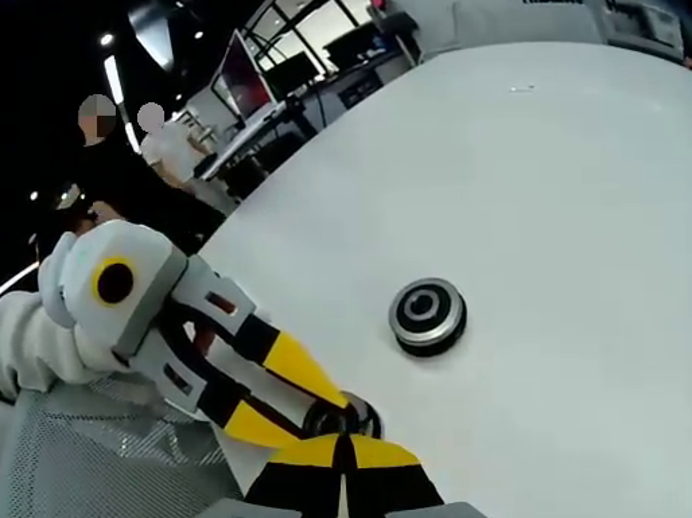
proximity winner the surface at [385, 209] vs the surface at [350, 171] = surface at [385, 209]
the surface at [213, 351] depth (inches) = 10.3
camera range to the surface at [238, 249] (inches) = 15.9
distance from camera to the surface at [370, 145] (inches) = 16.1
